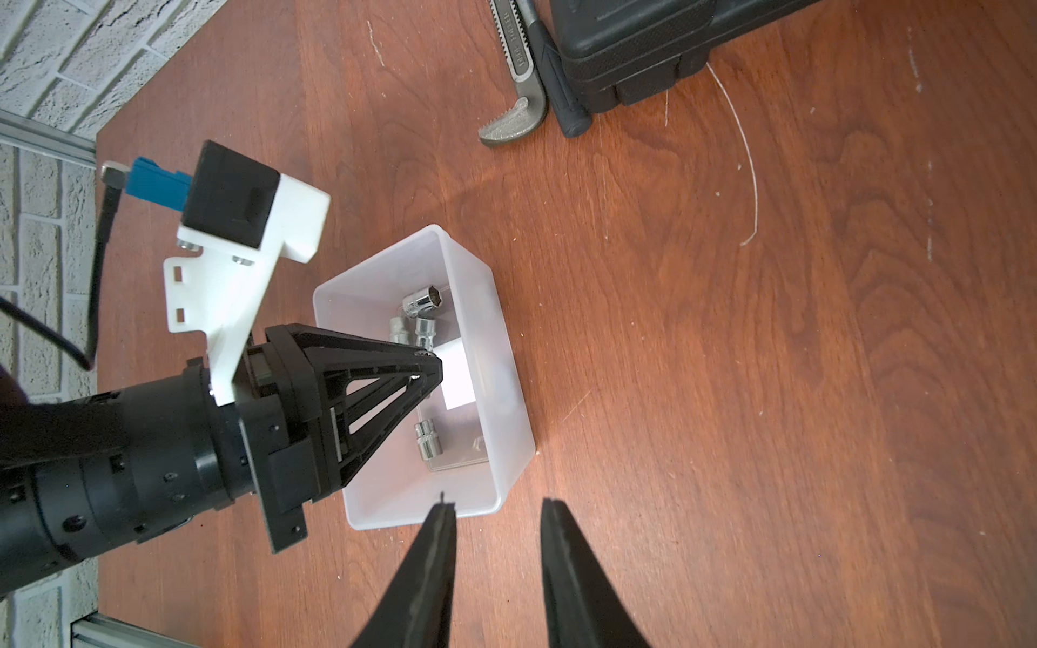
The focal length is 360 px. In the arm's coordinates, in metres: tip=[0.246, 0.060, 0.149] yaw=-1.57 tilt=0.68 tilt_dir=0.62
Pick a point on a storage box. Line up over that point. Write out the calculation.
Storage box: at (394, 489)
Spot straight below the gripper: (601, 422)
Offset right in the picture ≈ -0.134 m
Offset up in the picture ≈ -0.048 m
Picture right, in the arm's axes = (cos(yaw), sin(yaw)) = (cos(-1.57), sin(-1.57)) = (0.001, -1.000)
Picture up, in the arm's axes = (-sin(yaw), cos(yaw)) = (1.000, 0.001)
Move = offset right × picture right + offset up × picture up = -0.134 × (0.001, -1.000) + (-0.048) × (1.000, 0.001) = (-0.048, 0.134) m
Target = tip + move = (0.246, 0.060) + (-0.048, 0.134) = (0.198, 0.194) m
Length of the move = √((-0.048)² + 0.134²) = 0.142 m
Already lined up (within 0.02 m)? 0.142 ≥ 0.02, so no
